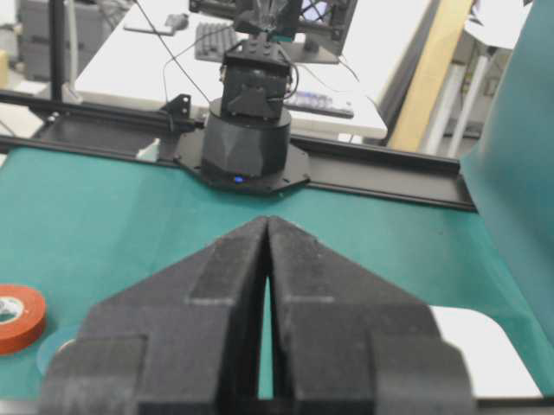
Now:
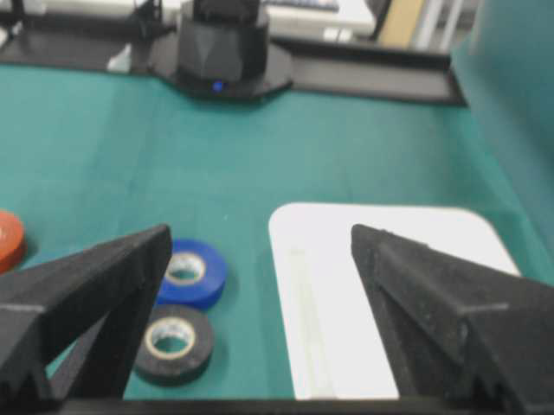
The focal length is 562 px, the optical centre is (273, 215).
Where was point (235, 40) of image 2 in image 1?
[258, 138]
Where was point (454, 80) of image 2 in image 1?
[463, 186]
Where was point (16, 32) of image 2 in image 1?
[52, 119]
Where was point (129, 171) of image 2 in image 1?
[150, 255]
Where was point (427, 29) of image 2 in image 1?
[434, 139]
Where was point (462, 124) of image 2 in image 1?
[471, 228]
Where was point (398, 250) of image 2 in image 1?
on the gripper
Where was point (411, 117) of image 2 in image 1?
[422, 218]
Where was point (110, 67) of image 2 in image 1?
[138, 156]
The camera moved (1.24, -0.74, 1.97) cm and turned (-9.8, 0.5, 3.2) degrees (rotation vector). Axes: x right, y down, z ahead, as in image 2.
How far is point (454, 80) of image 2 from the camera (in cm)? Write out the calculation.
Same point in image 1: (463, 186)
Lens distortion: small
With the camera's turn undone = (463, 186) rotated by (9.8, -0.5, -3.2) degrees = (458, 77)
Disparity in x = 458 - 454 = 4 px, too small to triangulate
Depth by eye ≈ 86.4 cm
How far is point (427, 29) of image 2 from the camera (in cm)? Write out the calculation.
Same point in image 1: (434, 139)
Lens distortion: small
With the camera's turn undone = (434, 139) rotated by (9.8, -0.5, -3.2) degrees = (428, 29)
Disparity in x = 428 - 427 = 1 px, too small to triangulate
Depth by eye ≈ 251.4 cm
